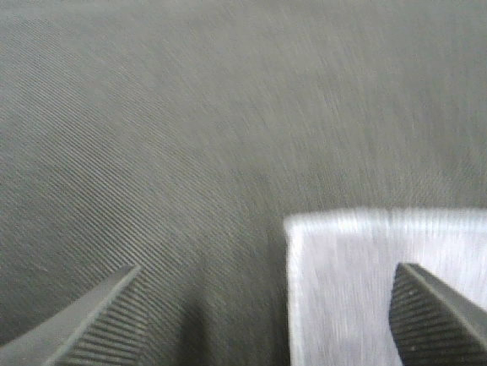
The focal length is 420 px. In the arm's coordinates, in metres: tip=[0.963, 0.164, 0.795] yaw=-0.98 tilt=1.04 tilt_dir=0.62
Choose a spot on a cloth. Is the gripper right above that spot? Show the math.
Cloth: at (170, 127)
Going straight down, the gripper lands at: (271, 361)
Gap right in the picture ≈ -0.063 m
Gap up in the picture ≈ 0.142 m
Picture right, in the arm's axes = (cos(yaw), sin(yaw)) = (cos(-0.98), sin(-0.98)) = (0.557, -0.830)
Picture up, in the arm's axes = (-sin(yaw), cos(yaw)) = (0.830, 0.557)
Move = gap right × picture right + gap up × picture up = -0.063 × (0.557, -0.830) + 0.142 × (0.830, 0.557) = (0.083, 0.131) m
New position = tip + move = (0.963, 0.164) + (0.083, 0.131) = (1.046, 0.295) m
Distance to move = √(0.083² + 0.131²) = 0.155 m
Lined up (within 0.02 m)? 0.155 ≥ 0.02, so no
